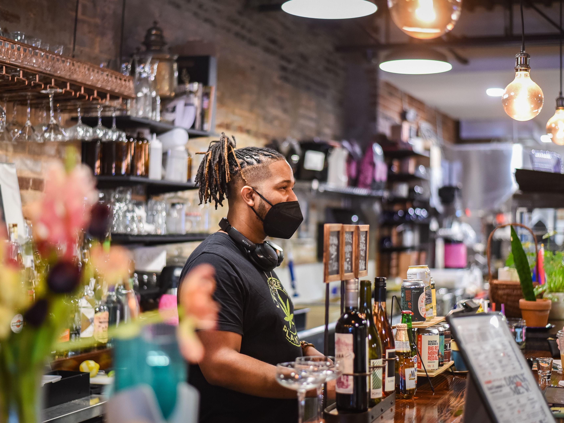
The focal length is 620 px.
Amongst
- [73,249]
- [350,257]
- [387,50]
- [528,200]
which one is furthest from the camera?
[387,50]

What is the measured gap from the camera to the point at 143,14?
4081 mm

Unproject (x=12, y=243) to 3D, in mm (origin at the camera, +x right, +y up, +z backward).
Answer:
(-1178, -141, -2758)

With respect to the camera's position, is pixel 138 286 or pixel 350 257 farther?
pixel 138 286

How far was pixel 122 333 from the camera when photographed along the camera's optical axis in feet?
2.79

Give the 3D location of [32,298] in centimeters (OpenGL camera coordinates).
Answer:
(-101, -35, -254)

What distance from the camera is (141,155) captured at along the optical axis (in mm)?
3563

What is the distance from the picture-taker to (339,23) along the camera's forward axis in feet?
22.4

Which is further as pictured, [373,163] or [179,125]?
[373,163]

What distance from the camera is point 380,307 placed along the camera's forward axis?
1.74 metres

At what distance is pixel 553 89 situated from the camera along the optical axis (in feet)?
25.7

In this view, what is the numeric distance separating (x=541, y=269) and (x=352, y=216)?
3274 millimetres

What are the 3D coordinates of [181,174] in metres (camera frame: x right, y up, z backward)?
(-0.62, 0.23, -3.86)

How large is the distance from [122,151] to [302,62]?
125 inches

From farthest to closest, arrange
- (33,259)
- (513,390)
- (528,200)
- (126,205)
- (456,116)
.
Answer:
(456,116)
(528,200)
(126,205)
(33,259)
(513,390)

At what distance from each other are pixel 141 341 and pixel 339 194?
19.2ft

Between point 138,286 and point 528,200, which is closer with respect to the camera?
point 138,286

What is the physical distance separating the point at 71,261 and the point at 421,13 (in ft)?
4.67

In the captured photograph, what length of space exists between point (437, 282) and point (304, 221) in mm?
2365

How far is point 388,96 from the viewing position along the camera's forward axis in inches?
293

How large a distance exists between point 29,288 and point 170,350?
2.05 metres

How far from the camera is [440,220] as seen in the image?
920 cm

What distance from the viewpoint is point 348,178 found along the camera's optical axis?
248 inches
